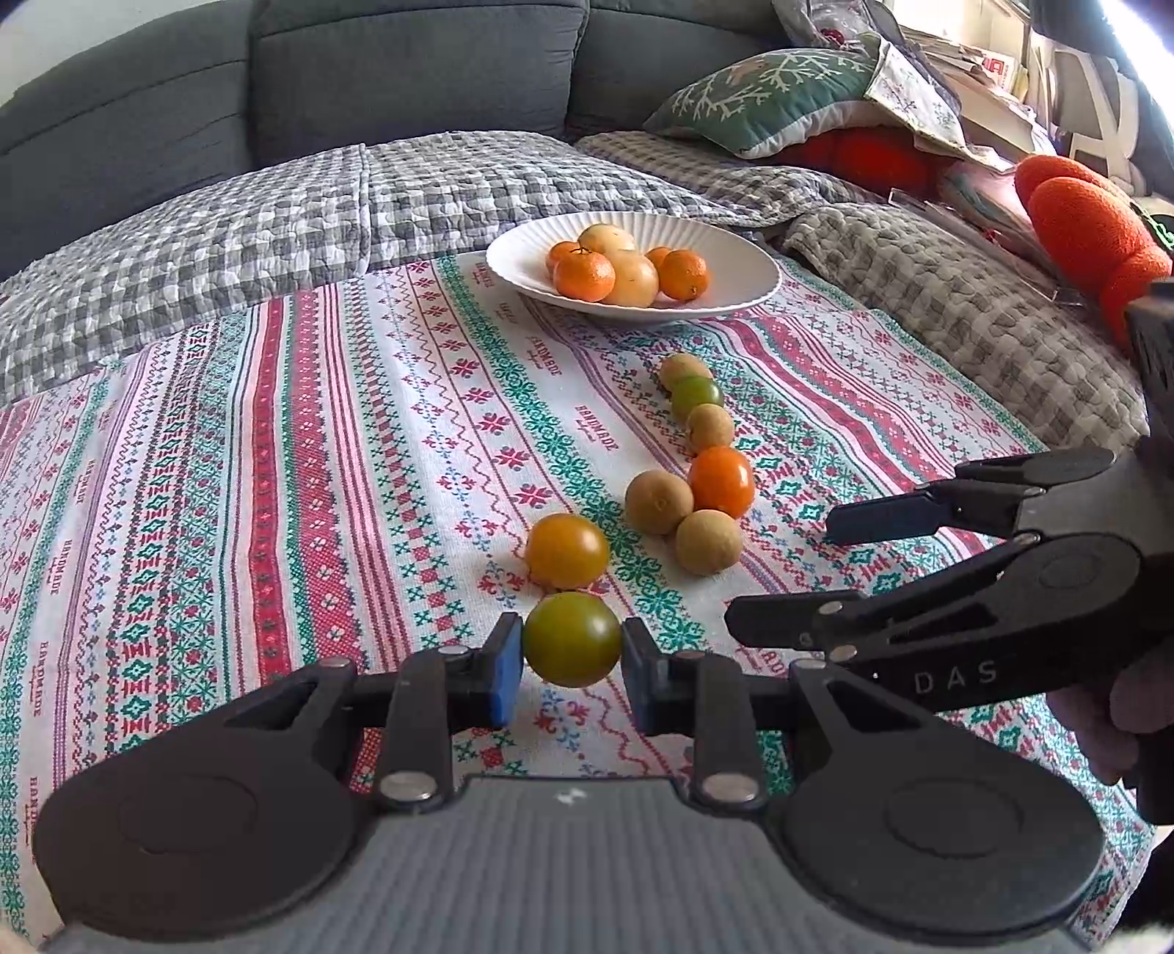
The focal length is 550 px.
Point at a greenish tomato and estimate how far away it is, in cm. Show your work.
Location: (573, 639)
Opposite edges: (572, 591), (572, 687)
Size in the image = 687 - 591 = 96 px
Real size: about 2.7 cm
Distance = focal length * real size / size in the image = 550 * 2.7 / 96 = 15.5 cm
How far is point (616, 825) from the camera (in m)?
0.06
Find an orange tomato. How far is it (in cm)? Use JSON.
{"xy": [720, 483], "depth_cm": 22.3}
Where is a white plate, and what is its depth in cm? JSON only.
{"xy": [748, 254], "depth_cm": 38.3}
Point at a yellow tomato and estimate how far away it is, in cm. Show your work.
Location: (567, 552)
Opposite edges: (525, 552), (610, 552)
Size in the image = 610 - 525 = 85 px
Real size: about 3.1 cm
Distance = focal length * real size / size in the image = 550 * 3.1 / 85 = 20.1 cm
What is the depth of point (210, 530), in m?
0.22
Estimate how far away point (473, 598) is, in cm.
20.1
